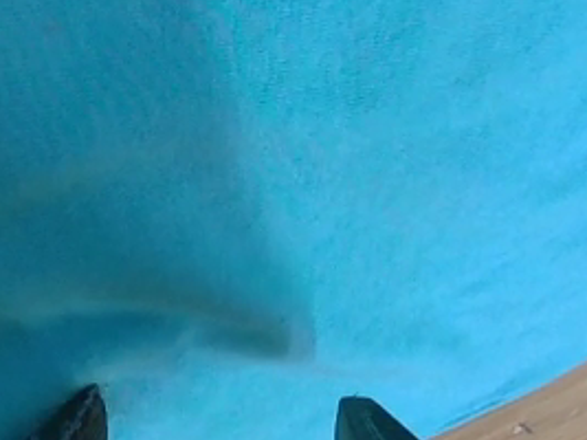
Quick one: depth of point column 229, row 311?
Somewhere near 14.7 centimetres.
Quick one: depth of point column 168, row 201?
Somewhere near 12.5 centimetres.
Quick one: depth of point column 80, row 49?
Somewhere near 10.2 centimetres.
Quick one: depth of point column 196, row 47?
Somewhere near 11.1 centimetres.
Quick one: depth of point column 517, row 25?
Somewhere near 14.0 centimetres.
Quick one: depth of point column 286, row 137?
Somewhere near 12.9 centimetres.
